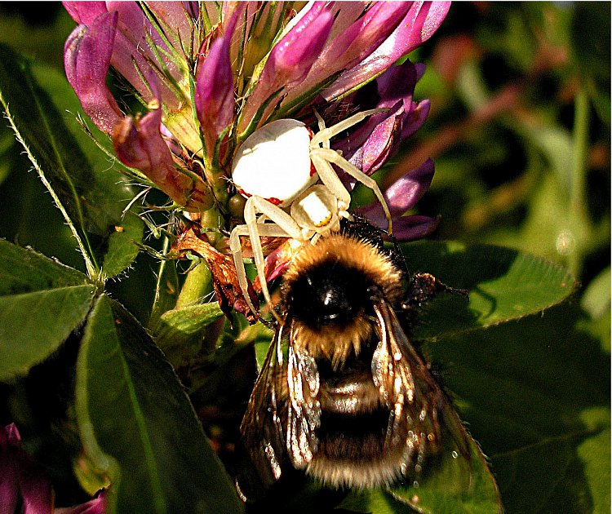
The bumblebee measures 0.010 meters across.
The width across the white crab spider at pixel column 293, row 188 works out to 0.011 meters.
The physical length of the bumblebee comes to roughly 0.015 meters.
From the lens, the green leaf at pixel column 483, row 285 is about 0.080 meters away.
